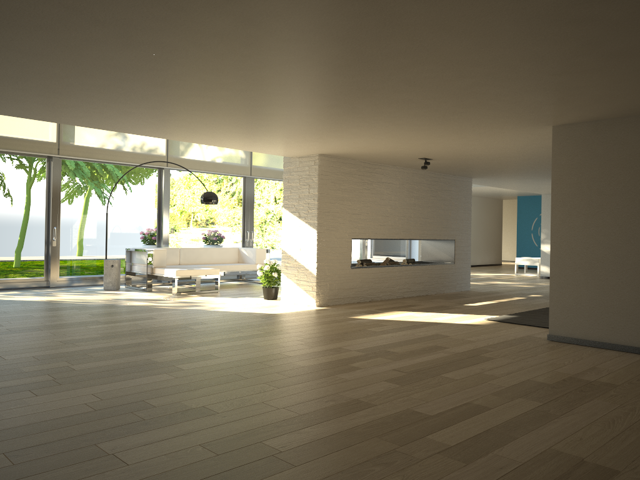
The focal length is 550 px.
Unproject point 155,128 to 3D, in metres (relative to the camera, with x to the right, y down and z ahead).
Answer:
(-1.63, -1.04, 5.52)

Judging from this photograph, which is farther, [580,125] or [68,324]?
[68,324]

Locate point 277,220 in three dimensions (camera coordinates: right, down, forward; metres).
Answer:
(-0.92, -0.27, 11.90)

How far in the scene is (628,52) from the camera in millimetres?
3039

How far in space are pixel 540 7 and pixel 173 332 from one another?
13.1 feet

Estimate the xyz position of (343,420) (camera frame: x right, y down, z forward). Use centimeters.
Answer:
(12, 94, 277)

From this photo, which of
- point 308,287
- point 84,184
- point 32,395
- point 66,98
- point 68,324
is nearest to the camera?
point 32,395

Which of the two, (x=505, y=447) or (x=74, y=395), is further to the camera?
(x=74, y=395)

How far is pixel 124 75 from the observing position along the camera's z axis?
367 centimetres

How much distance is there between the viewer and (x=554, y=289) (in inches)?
197

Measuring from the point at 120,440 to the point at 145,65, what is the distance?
7.23 ft

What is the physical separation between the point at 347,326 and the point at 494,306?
277cm

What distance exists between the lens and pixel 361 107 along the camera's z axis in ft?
14.6

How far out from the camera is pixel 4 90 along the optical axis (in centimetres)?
411

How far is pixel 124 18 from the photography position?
268 cm

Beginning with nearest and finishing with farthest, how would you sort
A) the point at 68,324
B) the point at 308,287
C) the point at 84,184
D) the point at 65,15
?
the point at 65,15 < the point at 68,324 < the point at 308,287 < the point at 84,184

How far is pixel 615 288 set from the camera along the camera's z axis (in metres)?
4.64

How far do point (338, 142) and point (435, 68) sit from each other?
285 cm

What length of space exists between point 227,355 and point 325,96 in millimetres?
2078

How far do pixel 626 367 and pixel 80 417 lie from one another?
144 inches

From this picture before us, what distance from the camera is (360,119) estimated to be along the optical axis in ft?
16.2

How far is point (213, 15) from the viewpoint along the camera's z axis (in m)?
2.62
